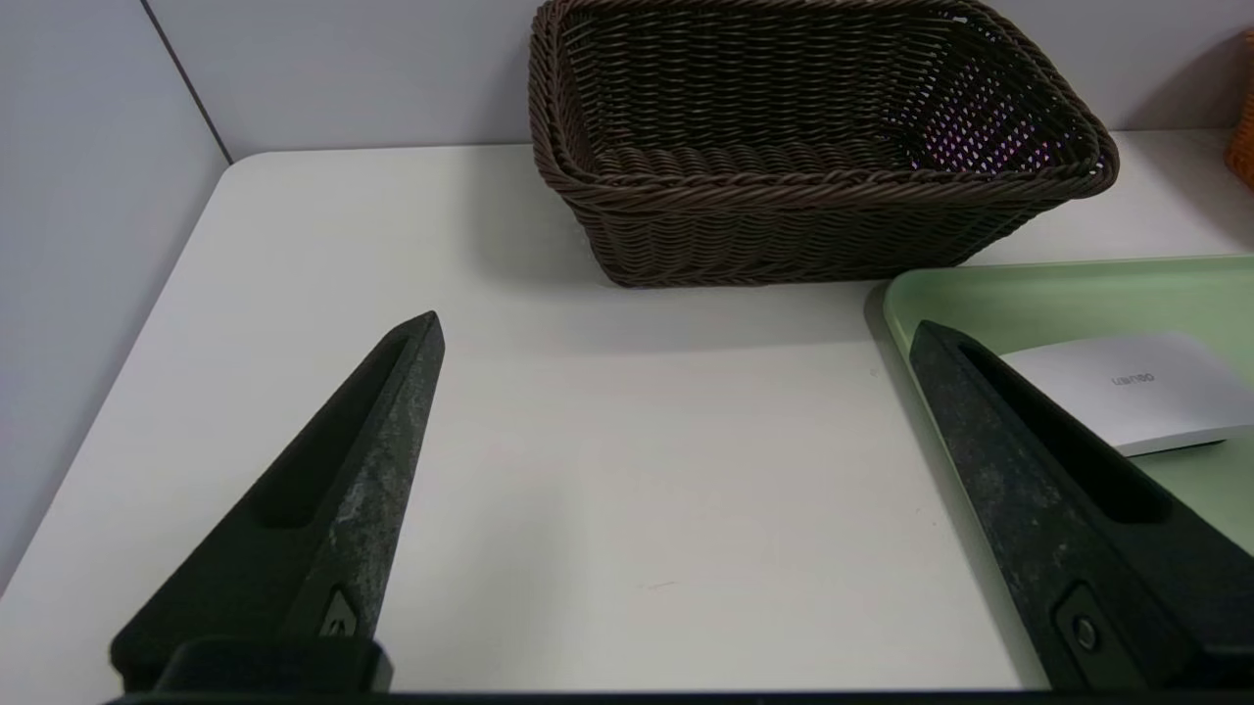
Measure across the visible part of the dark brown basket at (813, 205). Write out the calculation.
Actual span ≈ 29.4 cm
Edge pixels: (532, 143), (1115, 143)
Apparent span = 1115 - 532 = 583 px
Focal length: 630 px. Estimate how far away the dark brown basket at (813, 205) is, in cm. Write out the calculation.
Depth = focal length * actual span / apparent span = 630 * 29.4 / 583 = 31.8 cm
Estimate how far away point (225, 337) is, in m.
0.36
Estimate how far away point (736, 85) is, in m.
0.43
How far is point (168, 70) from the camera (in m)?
0.40
